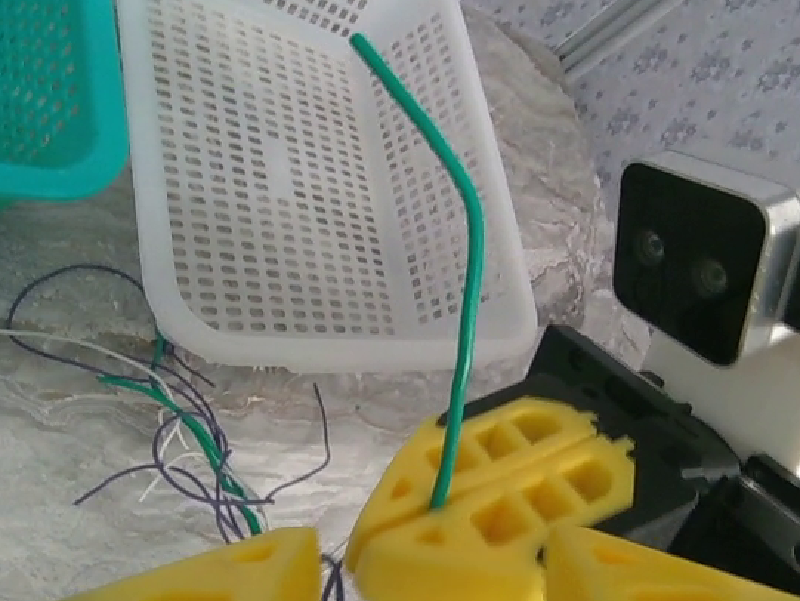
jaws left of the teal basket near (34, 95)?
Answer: no
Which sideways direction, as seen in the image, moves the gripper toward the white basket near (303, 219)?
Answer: left
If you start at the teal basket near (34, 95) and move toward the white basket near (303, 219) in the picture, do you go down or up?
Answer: down
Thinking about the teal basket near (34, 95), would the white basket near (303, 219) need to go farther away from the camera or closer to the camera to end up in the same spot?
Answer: closer
